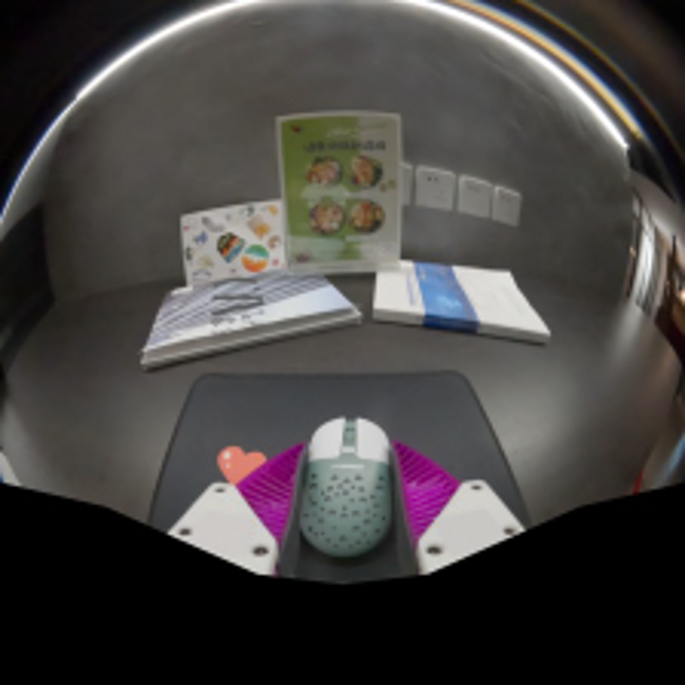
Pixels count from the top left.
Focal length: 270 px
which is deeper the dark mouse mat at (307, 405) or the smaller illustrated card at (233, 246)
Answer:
The smaller illustrated card is further away.
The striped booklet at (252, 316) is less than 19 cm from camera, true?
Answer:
No
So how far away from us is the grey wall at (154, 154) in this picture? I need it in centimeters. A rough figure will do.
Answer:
The depth is 35 cm.
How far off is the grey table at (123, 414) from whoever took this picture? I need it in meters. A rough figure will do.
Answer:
Estimated at 0.21 m.
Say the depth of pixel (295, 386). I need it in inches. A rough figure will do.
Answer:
Depth: 10 in.
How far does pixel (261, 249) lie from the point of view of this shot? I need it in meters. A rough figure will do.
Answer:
It's about 0.49 m away.
